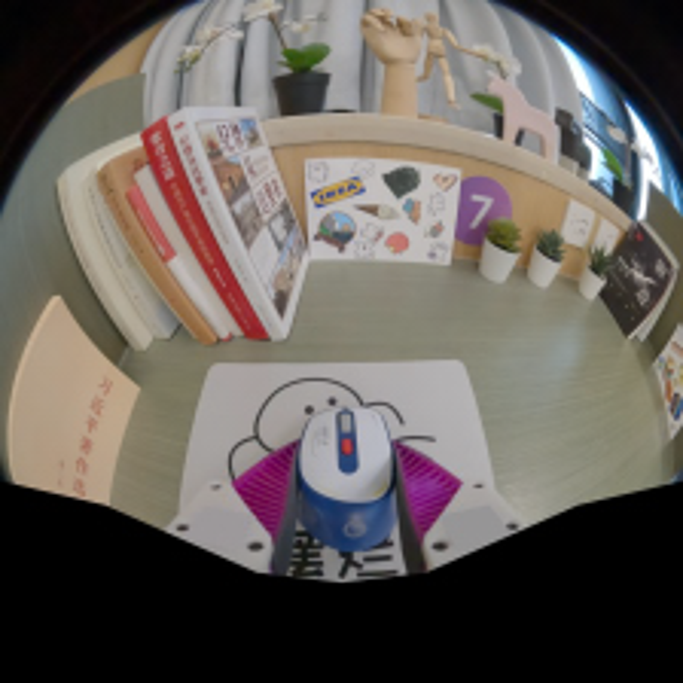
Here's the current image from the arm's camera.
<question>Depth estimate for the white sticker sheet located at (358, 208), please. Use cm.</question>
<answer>32.7 cm.</answer>
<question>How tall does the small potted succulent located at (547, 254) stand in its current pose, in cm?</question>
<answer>8.8 cm.</answer>
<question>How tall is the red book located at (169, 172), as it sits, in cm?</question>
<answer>21.0 cm.</answer>
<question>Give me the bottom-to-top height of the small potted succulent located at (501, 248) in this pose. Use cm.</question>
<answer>8.8 cm.</answer>
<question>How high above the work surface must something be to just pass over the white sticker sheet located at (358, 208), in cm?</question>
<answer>13.9 cm.</answer>
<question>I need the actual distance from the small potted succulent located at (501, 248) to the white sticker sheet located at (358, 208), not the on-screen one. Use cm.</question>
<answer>21.6 cm.</answer>
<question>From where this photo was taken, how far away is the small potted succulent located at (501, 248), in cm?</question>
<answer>32.3 cm.</answer>
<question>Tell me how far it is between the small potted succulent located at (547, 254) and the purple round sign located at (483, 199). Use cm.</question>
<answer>14.4 cm.</answer>
